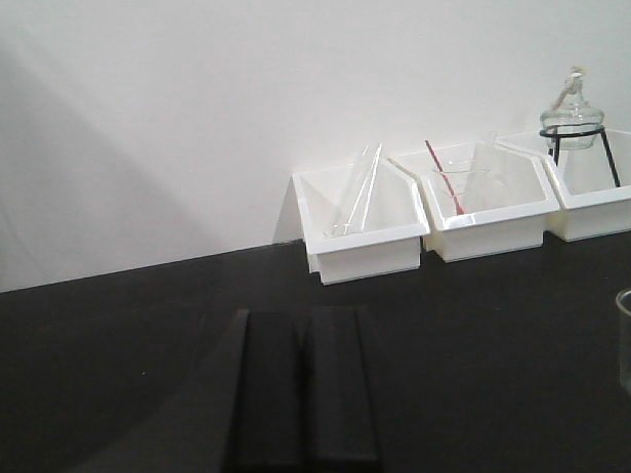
Estimate how far from the lens the surface at x=290, y=139 is. Use centimeters. Answer in a sentence. Answer: I'd estimate 80.7 centimetres.
Please tell me the depth of the surface at x=354, y=114 as seen from the camera. Use centimeters. Tell me briefly. Answer: About 80.5 centimetres from the camera.
Q: distance between the surface at x=354, y=114 and the surface at x=259, y=51 (centimeters)? Tell me briefly. Answer: About 17.7 centimetres.
Please report the distance between the lens and the surface at x=90, y=286. Use centimeters. Tell me briefly. Answer: About 79.3 centimetres.
The surface at x=259, y=51 closer than 200 centimetres to the lens? Answer: Yes.
In this picture, how far from the camera is the surface at x=522, y=37 (centimeters)? Tell me briefly. Answer: Approximately 79.8 centimetres.
Can you tell how far the surface at x=103, y=240 is from the camera (centimeters)? Tell me briefly. Answer: Approximately 82.4 centimetres.
Please tell me the depth of the surface at x=467, y=180 as seen from the camera. Use centimeters. Answer in a sentence. Answer: I'd say 83.5 centimetres.
